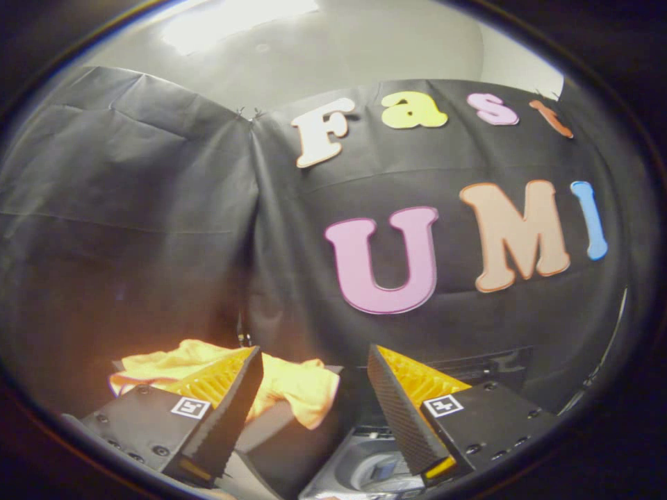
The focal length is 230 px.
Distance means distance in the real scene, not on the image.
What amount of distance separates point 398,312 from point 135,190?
745 mm

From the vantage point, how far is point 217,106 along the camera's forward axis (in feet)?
2.100

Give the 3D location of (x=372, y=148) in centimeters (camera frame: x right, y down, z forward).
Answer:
(11.5, -33.6, 58.9)

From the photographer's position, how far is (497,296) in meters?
0.418

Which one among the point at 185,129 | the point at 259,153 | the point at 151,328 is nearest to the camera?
the point at 151,328

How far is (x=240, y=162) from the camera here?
72.1 centimetres

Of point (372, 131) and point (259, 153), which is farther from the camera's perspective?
point (259, 153)

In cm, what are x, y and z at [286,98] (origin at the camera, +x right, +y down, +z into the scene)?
(-19.4, -77.2, 77.7)

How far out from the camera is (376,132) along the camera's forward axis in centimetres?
59.6

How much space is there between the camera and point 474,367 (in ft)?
1.332

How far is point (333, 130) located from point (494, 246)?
0.611 meters

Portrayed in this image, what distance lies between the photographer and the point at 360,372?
51.5cm

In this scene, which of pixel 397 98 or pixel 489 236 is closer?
pixel 489 236

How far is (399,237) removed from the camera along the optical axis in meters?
0.527

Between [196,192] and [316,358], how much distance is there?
660mm

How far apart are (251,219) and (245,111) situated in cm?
65.0

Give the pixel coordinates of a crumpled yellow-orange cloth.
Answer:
(296,385)

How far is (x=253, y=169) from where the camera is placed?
734 mm
